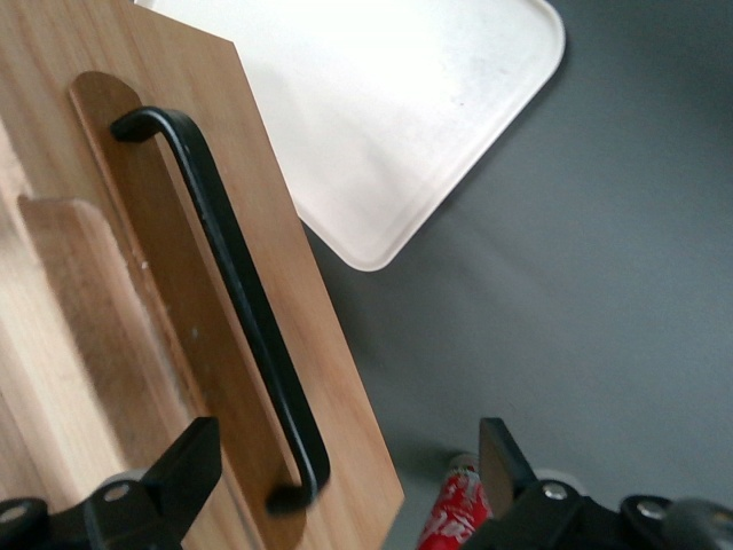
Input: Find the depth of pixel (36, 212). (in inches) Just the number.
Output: 5.6
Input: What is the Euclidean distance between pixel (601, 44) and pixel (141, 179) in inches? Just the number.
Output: 12.8
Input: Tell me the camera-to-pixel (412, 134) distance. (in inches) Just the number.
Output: 15.2
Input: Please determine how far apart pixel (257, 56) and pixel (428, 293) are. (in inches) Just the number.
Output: 11.1
